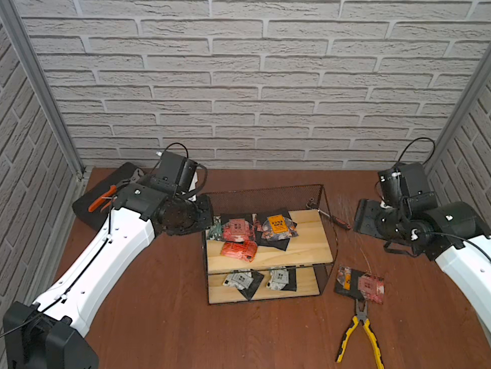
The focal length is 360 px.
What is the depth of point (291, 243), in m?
0.852
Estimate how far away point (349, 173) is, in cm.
123.4
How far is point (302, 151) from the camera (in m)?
1.217
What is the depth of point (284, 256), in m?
0.835
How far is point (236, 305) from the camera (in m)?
0.932
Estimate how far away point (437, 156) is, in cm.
118.4
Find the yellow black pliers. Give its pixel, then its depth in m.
(360, 305), 0.923 m
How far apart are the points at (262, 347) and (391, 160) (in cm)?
77.1
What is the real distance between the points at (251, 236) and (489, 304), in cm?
48.9
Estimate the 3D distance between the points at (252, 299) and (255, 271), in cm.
7.3
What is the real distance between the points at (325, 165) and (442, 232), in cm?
79.4
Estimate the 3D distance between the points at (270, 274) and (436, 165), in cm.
70.1
